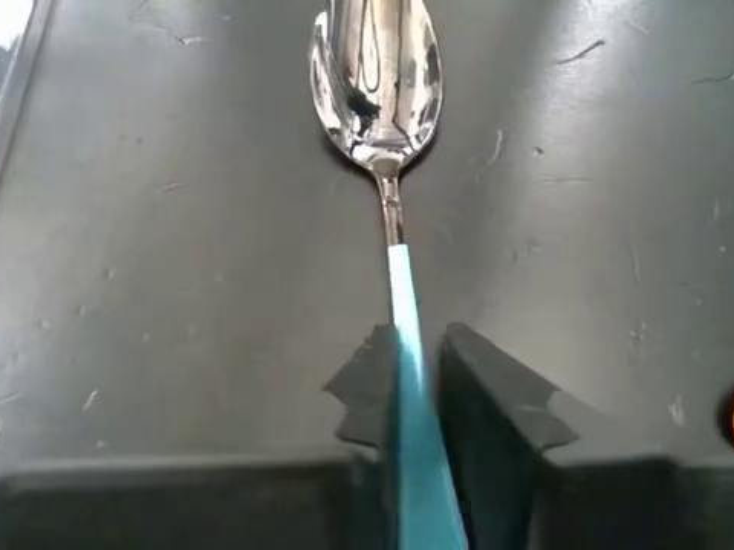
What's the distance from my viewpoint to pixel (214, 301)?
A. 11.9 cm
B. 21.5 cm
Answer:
A.
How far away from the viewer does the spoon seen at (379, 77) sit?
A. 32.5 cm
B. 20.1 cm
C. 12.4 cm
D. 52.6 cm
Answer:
C.
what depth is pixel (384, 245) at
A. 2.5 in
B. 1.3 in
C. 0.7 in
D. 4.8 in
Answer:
D.
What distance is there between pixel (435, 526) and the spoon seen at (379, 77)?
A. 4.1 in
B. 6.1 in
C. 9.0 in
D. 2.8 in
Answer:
A.
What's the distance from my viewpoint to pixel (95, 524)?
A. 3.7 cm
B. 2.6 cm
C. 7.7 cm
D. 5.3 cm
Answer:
A.
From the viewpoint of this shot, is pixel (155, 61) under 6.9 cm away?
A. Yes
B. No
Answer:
B.
